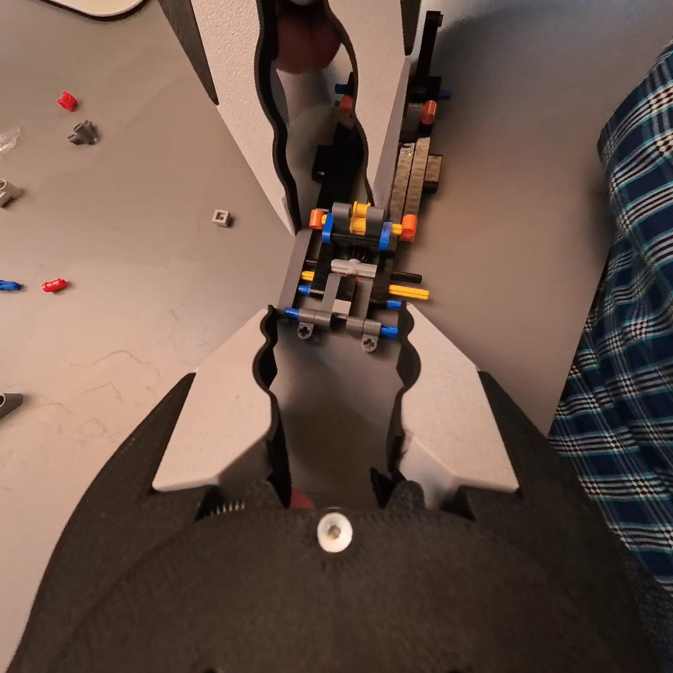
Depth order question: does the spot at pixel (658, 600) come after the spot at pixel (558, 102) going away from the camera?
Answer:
Nope
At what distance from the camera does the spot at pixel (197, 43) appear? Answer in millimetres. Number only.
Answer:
109
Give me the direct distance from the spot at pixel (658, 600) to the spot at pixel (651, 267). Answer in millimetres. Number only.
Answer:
145
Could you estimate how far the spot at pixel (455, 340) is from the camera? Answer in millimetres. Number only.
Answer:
148
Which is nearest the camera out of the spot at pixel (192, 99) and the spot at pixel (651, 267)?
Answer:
spot at pixel (651, 267)
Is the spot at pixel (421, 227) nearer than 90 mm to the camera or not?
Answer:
Nope
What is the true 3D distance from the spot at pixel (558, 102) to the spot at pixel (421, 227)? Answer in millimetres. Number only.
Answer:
124
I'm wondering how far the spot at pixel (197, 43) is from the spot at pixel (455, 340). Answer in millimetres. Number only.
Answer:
168
